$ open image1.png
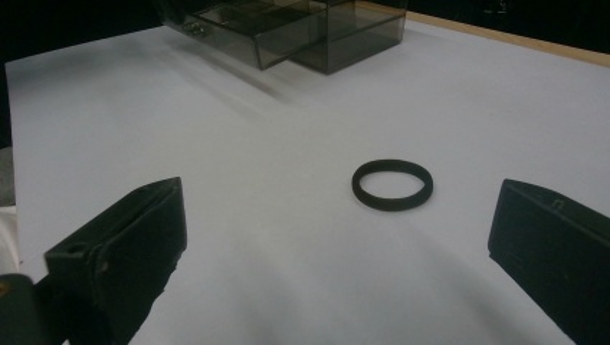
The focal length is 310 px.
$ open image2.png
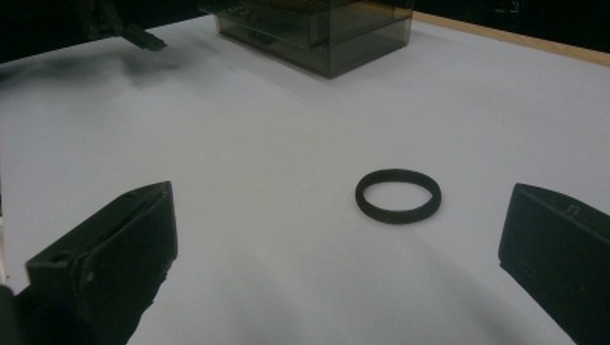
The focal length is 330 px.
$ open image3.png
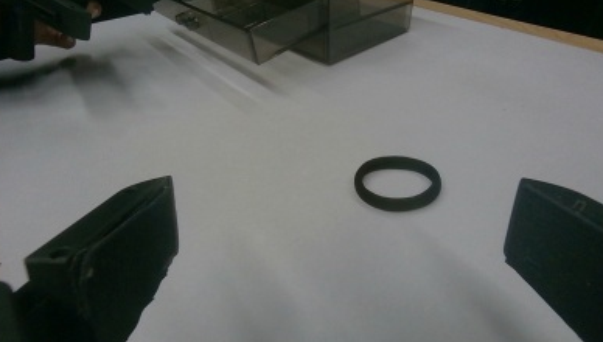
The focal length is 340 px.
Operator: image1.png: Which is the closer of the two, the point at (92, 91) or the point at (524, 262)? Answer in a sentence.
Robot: Measured from the camera, the closer of the point at (92, 91) and the point at (524, 262) is the point at (524, 262).
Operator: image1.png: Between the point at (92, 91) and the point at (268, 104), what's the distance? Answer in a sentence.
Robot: distance from the point at (92, 91) to the point at (268, 104) is roughly 0.216 metres
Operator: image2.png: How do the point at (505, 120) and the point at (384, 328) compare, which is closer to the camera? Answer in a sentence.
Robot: Depth-wise, of the point at (505, 120) and the point at (384, 328), the nearer is the point at (384, 328).
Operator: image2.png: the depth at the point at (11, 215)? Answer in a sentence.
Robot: In camera coordinates, the point at (11, 215) has a depth of 0.221 metres.
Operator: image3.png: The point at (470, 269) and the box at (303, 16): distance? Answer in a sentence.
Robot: The straight-line distance between the point at (470, 269) and the box at (303, 16) is 0.240 metres.
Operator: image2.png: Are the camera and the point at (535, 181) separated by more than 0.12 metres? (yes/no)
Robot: yes
